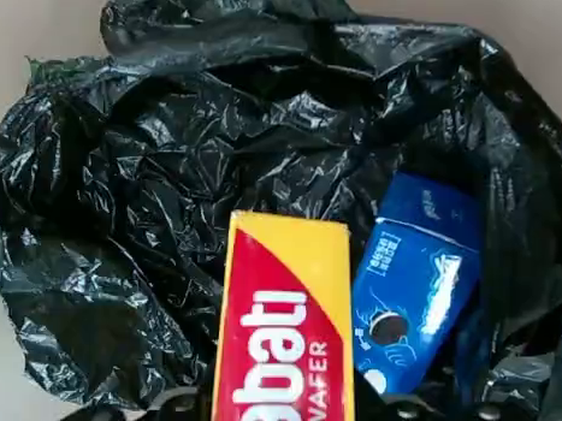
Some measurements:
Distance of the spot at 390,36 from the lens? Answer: approximately 7.1 inches
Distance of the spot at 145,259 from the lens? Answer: approximately 13.7 inches
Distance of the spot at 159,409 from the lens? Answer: approximately 4.3 inches
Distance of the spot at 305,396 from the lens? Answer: approximately 3.8 inches
